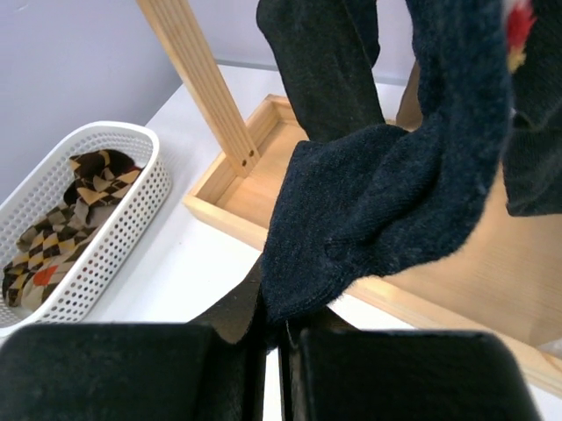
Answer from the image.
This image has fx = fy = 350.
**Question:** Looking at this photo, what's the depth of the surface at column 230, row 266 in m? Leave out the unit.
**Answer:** 0.476

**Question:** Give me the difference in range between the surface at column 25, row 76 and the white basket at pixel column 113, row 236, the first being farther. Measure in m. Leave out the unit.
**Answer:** 0.099

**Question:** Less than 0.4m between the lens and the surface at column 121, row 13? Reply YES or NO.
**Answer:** NO

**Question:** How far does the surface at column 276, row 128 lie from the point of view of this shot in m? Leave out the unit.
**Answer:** 0.593

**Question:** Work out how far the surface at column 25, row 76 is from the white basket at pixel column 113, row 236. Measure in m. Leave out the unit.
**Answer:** 0.349

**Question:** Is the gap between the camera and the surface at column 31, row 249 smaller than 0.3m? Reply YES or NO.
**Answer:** NO

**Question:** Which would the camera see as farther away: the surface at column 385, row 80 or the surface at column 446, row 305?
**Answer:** surface at column 385, row 80

